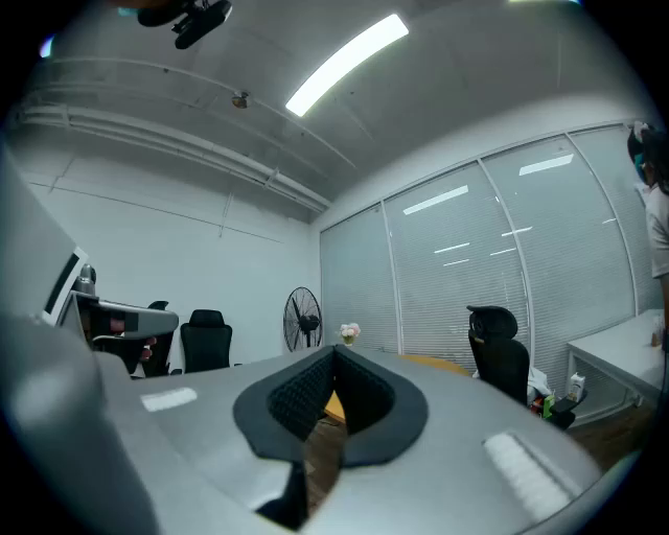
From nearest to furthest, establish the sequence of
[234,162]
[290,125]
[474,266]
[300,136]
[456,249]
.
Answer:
[474,266] → [456,249] → [234,162] → [290,125] → [300,136]

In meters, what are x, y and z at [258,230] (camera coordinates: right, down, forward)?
(-1.087, -0.506, 2.067)

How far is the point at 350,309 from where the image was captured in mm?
1874

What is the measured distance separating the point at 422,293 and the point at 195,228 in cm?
255.6

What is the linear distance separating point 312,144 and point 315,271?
209.3 centimetres

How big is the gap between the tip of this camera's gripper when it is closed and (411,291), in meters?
1.51

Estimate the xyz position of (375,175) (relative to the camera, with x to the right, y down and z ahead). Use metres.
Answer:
(0.534, -1.220, 1.902)

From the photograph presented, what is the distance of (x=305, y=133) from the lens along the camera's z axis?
200.9cm

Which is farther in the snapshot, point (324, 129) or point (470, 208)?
point (324, 129)

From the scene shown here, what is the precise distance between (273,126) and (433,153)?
2217 millimetres

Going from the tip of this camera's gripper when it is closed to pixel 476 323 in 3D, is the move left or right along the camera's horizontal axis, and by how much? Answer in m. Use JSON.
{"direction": "right", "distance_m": 0.735}

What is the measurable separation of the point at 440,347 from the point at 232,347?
2.12 metres

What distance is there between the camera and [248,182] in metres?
2.08

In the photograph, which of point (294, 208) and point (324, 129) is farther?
point (294, 208)

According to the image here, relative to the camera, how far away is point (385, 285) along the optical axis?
161.6 cm

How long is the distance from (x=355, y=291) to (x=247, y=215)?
1794 millimetres

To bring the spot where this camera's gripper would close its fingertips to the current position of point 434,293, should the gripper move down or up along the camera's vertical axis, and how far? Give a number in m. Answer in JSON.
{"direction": "down", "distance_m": 0.186}

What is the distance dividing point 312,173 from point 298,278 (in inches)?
76.29

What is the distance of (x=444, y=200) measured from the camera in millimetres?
1284

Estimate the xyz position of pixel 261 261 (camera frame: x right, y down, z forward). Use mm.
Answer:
(-992, -60, 2002)

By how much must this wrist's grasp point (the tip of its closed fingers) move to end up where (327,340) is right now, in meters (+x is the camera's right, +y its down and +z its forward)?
(-0.104, 0.962, 1.938)

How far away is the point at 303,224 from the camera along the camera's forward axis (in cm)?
267.2

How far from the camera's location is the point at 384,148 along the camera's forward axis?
6.073 ft

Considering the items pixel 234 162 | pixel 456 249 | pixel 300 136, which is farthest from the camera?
pixel 300 136

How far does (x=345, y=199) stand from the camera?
87.74 inches

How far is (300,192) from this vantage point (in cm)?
216.8
